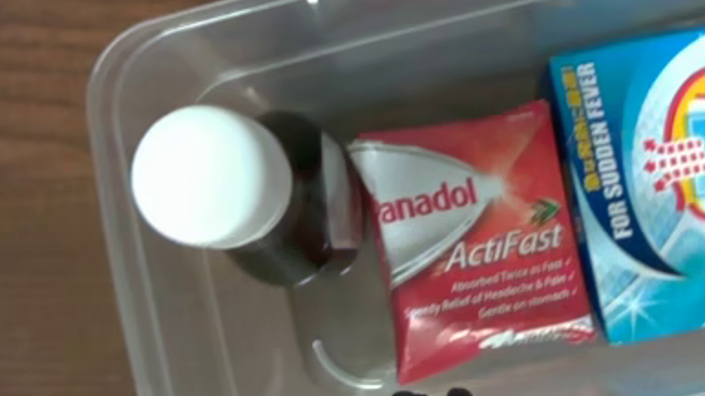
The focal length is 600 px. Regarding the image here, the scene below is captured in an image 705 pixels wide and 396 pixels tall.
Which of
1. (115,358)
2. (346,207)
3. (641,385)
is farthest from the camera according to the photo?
(115,358)

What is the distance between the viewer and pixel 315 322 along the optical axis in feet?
0.768

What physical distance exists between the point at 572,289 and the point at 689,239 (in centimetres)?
4.4

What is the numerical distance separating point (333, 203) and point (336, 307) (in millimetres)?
71

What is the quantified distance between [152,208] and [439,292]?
3.80 inches

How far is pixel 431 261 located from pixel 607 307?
6.2 cm

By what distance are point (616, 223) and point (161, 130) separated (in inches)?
5.69

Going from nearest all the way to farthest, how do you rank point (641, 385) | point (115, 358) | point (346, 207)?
1. point (346, 207)
2. point (641, 385)
3. point (115, 358)

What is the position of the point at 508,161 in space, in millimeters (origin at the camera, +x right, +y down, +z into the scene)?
(51, -12, 189)

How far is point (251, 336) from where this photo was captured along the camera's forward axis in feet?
0.776

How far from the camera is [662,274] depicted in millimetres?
187

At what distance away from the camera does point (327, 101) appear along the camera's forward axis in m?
0.226

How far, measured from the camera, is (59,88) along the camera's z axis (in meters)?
0.258

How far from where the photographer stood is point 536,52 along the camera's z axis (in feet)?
0.707

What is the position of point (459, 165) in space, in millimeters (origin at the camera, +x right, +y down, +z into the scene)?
(35, -11, 190)

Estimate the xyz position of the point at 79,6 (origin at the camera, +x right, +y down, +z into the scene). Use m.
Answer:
(-0.112, -0.079, 0.260)

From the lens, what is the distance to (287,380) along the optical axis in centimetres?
23.3

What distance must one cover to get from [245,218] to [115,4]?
0.172 m

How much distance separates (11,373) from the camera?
250 mm

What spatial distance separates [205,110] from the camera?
12.7 centimetres

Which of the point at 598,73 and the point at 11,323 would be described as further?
the point at 11,323

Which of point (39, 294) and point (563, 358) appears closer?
point (563, 358)
